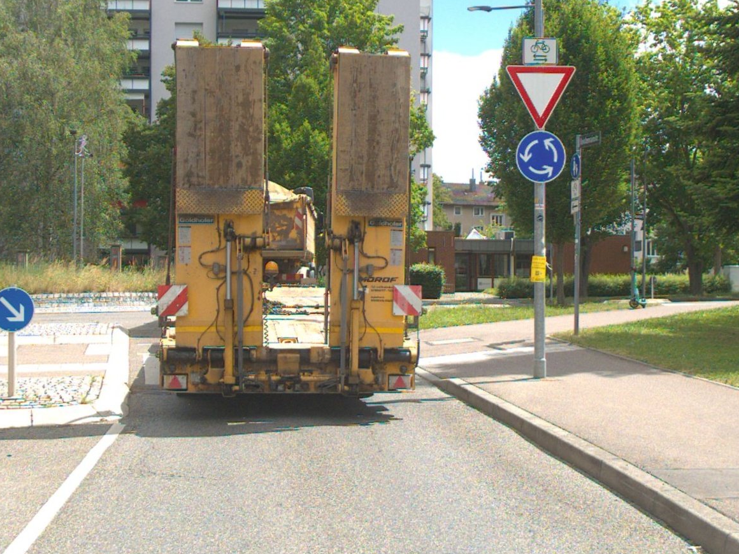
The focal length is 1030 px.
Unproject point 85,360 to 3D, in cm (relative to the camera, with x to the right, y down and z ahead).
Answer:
(-423, 119, 1515)

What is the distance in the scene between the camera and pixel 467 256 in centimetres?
6832

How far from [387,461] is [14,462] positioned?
290cm

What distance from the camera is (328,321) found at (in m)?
11.5

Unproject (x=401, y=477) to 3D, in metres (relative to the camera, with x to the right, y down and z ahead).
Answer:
(0.23, 1.41, 7.63)

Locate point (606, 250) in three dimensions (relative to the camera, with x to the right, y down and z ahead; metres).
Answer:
(15.37, -1.64, 67.66)

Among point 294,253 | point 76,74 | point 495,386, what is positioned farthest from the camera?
point 76,74

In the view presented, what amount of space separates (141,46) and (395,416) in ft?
223

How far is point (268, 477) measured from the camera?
24.4 feet

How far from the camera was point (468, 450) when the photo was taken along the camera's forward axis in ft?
28.4

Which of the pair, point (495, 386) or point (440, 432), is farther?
point (495, 386)

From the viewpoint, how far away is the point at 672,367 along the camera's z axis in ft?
43.8

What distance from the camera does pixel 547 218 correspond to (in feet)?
103

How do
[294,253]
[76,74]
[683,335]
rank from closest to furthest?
1. [683,335]
2. [294,253]
3. [76,74]

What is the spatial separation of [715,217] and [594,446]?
10326mm

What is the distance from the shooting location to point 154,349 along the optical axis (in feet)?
57.7

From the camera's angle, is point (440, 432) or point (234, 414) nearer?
point (440, 432)

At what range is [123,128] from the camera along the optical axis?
55629 millimetres

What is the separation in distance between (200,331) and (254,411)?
1.45 m

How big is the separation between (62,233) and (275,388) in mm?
45313

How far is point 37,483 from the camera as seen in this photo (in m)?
7.13

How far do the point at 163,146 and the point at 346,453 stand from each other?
4740cm

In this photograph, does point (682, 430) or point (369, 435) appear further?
point (369, 435)
